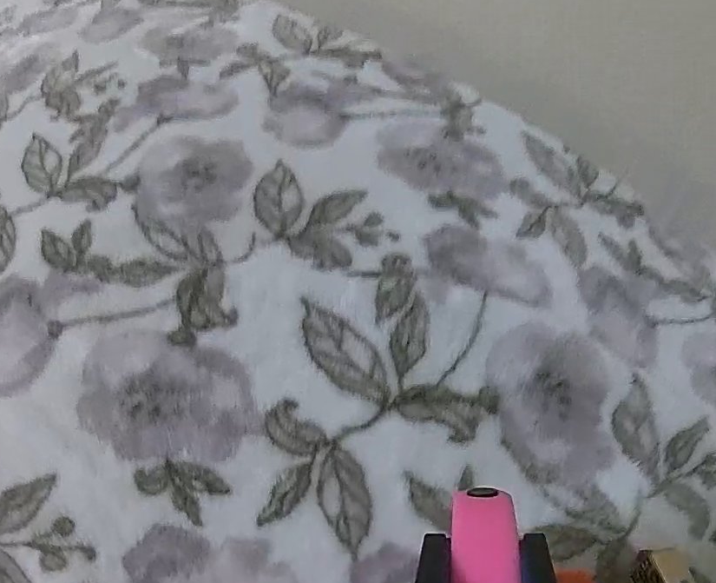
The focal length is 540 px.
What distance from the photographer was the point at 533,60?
342mm

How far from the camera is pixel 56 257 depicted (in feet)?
0.75

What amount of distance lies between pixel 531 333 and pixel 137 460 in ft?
0.58

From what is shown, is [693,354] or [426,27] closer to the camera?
[693,354]

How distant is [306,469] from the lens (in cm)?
19.1

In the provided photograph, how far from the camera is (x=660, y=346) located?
25.7 centimetres

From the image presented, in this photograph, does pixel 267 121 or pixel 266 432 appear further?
pixel 267 121

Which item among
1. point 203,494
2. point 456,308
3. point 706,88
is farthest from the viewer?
point 706,88

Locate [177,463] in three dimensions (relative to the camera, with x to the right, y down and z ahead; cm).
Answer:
(-7.0, 6.0, 18.5)

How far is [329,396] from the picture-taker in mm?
210

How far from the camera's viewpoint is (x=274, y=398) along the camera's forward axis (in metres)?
0.21

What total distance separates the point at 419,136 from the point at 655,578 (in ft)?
0.88

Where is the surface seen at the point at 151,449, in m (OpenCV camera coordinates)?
(-0.081, 0.055, 0.187)

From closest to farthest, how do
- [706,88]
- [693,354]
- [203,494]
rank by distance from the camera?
[203,494]
[693,354]
[706,88]

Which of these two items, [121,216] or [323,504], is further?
[121,216]

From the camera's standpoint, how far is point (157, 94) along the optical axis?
0.31 metres

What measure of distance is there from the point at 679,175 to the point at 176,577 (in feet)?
1.23

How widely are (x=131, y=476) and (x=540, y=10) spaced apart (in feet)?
1.18

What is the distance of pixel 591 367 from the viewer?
22.9 centimetres

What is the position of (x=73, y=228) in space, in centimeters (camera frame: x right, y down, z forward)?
(-14.3, -3.8, 24.0)

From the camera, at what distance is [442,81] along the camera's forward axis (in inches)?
14.21

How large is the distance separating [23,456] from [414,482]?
16.0 cm

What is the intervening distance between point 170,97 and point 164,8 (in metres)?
0.14
